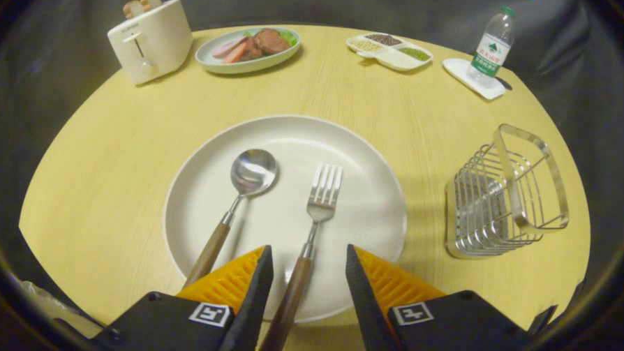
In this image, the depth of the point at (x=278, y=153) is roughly 9.4 in.
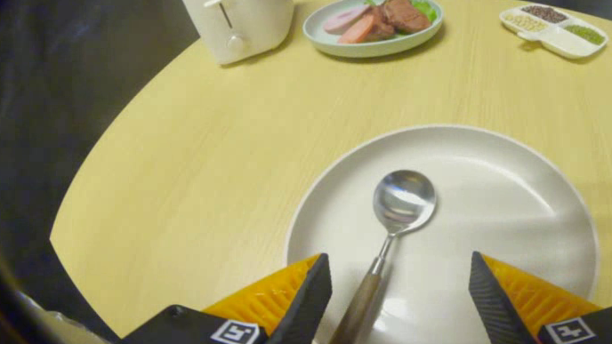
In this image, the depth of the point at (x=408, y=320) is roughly 6.3 in.
